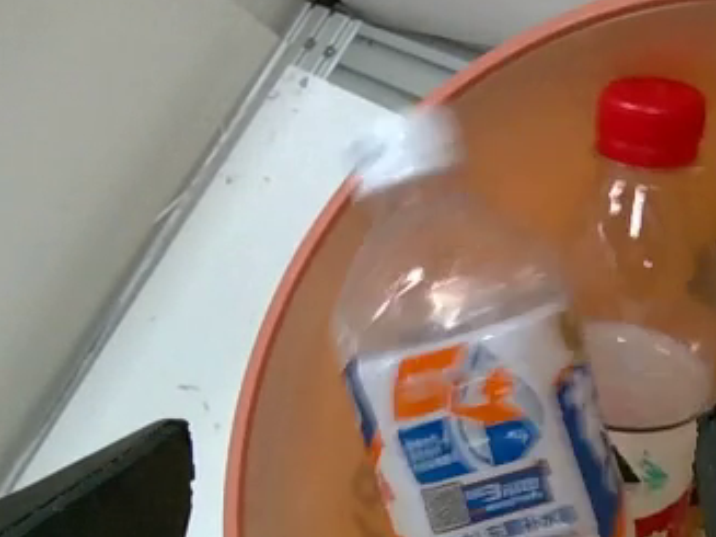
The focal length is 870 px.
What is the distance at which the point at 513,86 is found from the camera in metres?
0.257

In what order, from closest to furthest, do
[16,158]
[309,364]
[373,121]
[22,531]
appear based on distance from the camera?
[22,531]
[309,364]
[373,121]
[16,158]

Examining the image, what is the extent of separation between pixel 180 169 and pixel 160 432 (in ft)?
2.220

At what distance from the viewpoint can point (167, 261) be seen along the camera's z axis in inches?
29.52

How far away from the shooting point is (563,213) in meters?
0.295

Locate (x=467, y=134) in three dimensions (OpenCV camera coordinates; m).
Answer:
(0.034, -0.041, 0.267)

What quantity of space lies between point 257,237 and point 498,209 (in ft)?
1.378

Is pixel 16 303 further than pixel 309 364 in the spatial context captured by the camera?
Yes

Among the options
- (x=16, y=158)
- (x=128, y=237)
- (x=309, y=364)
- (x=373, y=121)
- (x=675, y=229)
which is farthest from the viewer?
(x=128, y=237)

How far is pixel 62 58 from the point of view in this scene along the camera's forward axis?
2.301ft

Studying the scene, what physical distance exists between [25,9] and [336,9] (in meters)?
0.244

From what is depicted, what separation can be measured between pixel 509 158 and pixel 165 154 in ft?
1.812

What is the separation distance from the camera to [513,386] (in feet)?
0.649

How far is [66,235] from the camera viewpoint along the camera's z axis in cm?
76.1

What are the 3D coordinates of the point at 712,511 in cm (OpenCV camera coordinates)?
(5.6, 3.8, 12.9)

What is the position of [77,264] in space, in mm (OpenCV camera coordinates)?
(-236, -2, 777)

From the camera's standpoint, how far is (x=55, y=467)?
734mm

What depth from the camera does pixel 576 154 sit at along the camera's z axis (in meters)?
0.277

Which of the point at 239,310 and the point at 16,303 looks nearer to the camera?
the point at 239,310

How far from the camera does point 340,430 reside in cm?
28.4

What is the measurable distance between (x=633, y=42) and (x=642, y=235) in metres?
0.054

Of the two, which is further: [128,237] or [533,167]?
[128,237]

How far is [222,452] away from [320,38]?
0.359m
